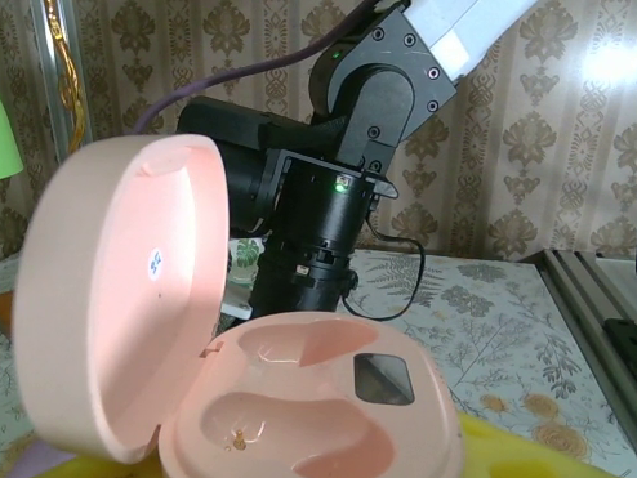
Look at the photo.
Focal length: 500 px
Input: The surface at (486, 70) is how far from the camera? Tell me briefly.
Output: It's 667 millimetres away.
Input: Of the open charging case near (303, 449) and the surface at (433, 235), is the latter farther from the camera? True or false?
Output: true
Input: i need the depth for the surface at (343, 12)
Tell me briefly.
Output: Its depth is about 673 millimetres.
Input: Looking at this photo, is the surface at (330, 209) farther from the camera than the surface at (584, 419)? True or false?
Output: false
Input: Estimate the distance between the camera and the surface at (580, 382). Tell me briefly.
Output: That's 444 millimetres.
